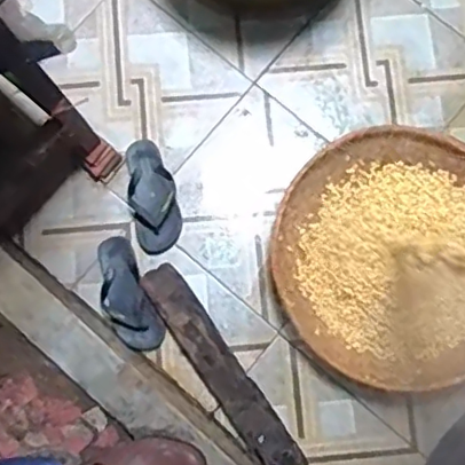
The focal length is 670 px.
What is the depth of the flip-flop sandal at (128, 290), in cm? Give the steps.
Edges: (102, 241), (149, 351)
Physical span ≈ 25.9 cm
Span in the image = sqrt((149 - 102)^2 + (351 - 241)^2) = 120 px
Distance from the camera = focal length * physical span / span in the image = 670 * 25.9 / 120 = 144.6 cm
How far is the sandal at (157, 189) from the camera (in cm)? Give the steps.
Edges: (138, 139), (166, 251)
Physical span ≈ 25.5 cm
Span in the image = sqrt((166 - 138)^2 + (251 - 139)^2) = 115 px
Distance from the camera = focal length * physical span / span in the image = 670 * 25.5 / 115 = 148.6 cm
